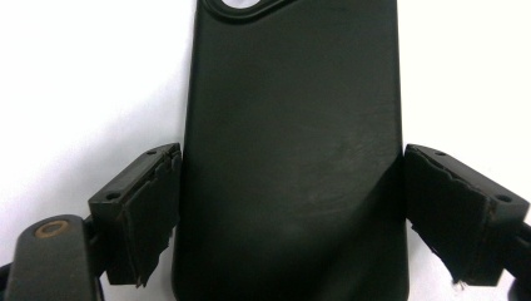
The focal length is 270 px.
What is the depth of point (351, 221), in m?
0.092
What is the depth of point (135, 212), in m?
0.067
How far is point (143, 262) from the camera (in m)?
0.070
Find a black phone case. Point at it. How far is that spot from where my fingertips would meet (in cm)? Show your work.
Where the fingertips would meet: pixel (290, 166), depth ≈ 11.2 cm
Black phone case: pixel (292, 227), depth ≈ 9.2 cm
Ahead = object depth - fingertip depth = 9.2 - 11.2 = -2.0 cm
Right of the fingertips ≈ -0.1 cm
Down from the fingertips ≈ 1.9 cm
Distance = √(ahead² + right² + down²) = √((-2.0)² + (-0.1)² + 1.9²) = 2.8 cm
